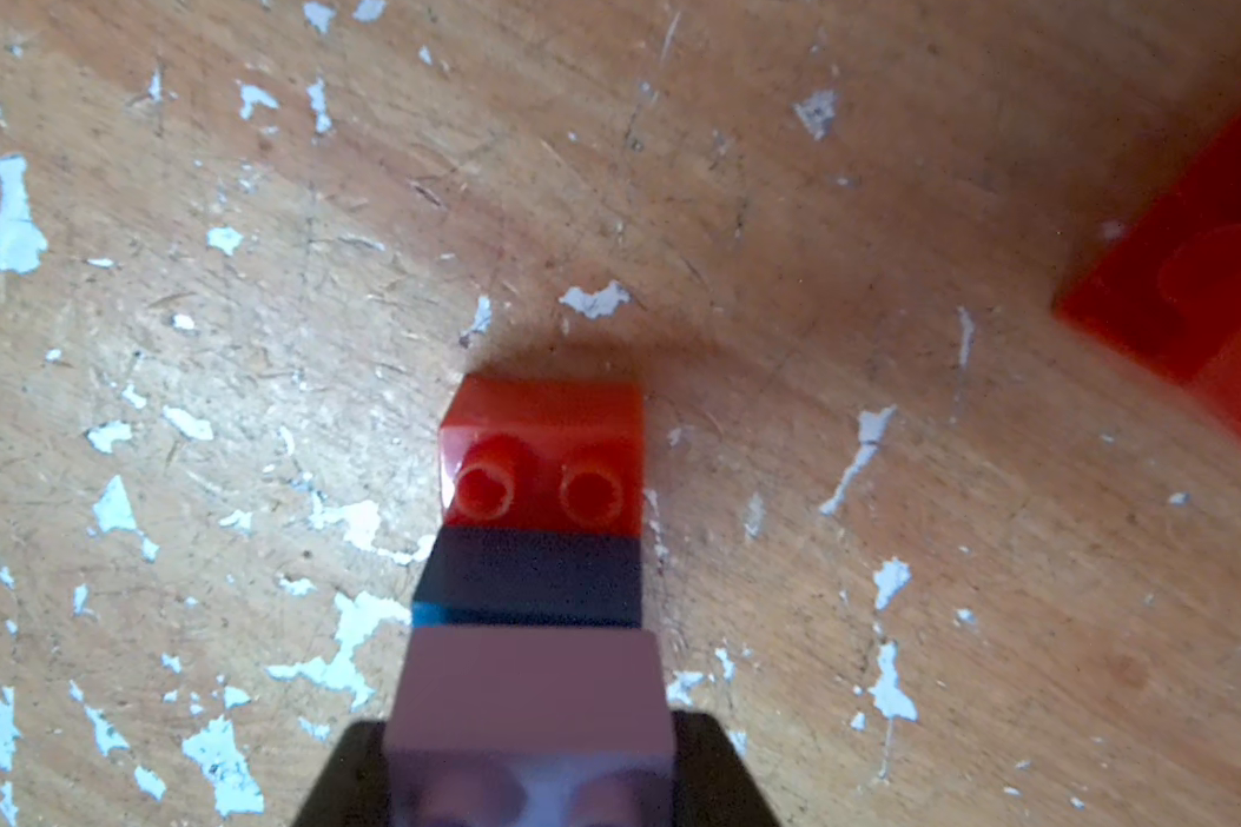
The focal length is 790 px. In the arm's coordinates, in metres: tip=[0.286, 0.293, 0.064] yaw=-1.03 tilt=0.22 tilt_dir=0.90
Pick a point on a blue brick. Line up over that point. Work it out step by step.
Blue brick: at (526, 580)
Spot straight below the gripper: (538, 762)
Gap right in the image: about -0.003 m
Gap up in the image: about 0.011 m
Image right, in the arm's axes = (cos(yaw), sin(yaw)) = (cos(-1.03), sin(-1.03)) = (0.515, -0.857)
Image up, in the arm's axes = (-sin(yaw), cos(yaw)) = (0.857, 0.515)
Move = gap right * image right + gap up * image up = -0.003 * (0.515, -0.857) + 0.011 * (0.857, 0.515) = (0.008, 0.008) m
New position = tip + move = (0.286, 0.293) + (0.008, 0.008) = (0.294, 0.301) m
Distance to move = sqrt(0.008^2 + 0.008^2) = 0.011 m
Lined up before the move (within 0.02 m)? 0.011 < 0.02, so yes
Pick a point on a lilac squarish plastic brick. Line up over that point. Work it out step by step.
Lilac squarish plastic brick: at (534, 696)
Spot straight below the gripper: (538, 762)
Gap right in the image: about 0.000 m
Gap up in the image: about 0.009 m
Image right, in the arm's axes = (cos(yaw), sin(yaw)) = (cos(-1.03), sin(-1.03)) = (0.515, -0.857)
Image up, in the arm's axes = (-sin(yaw), cos(yaw)) = (0.857, 0.515)
Move = gap right * image right + gap up * image up = 0.000 * (0.515, -0.857) + 0.009 * (0.857, 0.515) = (0.008, 0.005) m
New position = tip + move = (0.286, 0.293) + (0.008, 0.005) = (0.294, 0.298) m
Distance to move = sqrt(0.008^2 + 0.005^2) = 0.009 m
Lined up before the move (within 0.02 m)? 0.009 < 0.02, so yes
